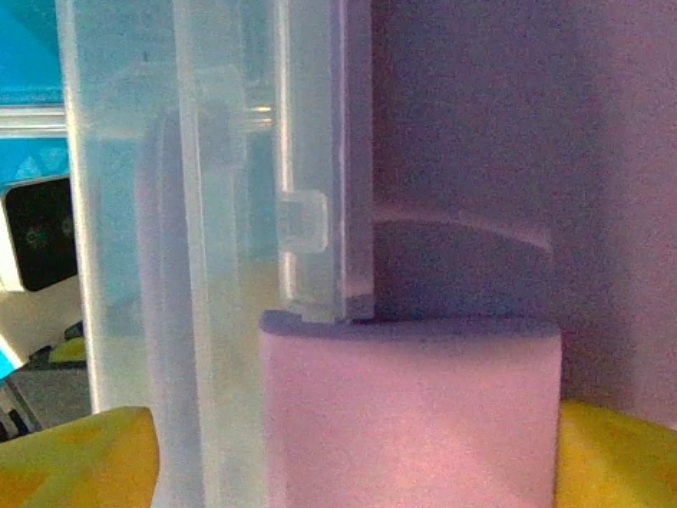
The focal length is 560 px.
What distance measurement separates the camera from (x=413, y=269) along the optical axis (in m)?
0.090

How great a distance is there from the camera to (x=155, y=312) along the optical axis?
11.2 cm

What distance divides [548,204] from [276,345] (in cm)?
4.8

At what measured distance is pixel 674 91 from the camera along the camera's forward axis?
0.087 meters

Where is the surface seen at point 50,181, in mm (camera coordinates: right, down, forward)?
(-114, -29, 220)

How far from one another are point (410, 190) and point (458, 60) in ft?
0.070

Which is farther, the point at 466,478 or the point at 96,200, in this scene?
the point at 96,200

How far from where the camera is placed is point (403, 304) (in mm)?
91

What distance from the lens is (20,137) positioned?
82.2 centimetres

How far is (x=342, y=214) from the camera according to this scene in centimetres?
8.4

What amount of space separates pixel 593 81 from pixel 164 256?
0.269 ft

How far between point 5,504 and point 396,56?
82mm

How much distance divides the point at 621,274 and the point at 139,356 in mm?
92

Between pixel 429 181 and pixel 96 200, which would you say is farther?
pixel 96 200

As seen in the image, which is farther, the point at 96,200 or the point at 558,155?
the point at 96,200

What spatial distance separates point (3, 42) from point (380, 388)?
28.58 inches

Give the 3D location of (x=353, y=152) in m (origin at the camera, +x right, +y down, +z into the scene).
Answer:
(0.002, -0.015, 0.082)

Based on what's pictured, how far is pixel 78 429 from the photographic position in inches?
3.25

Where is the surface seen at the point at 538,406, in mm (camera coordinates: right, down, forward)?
(29, 22, 82)

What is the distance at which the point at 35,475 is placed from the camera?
0.071 m

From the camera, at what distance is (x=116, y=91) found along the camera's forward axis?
0.343 ft
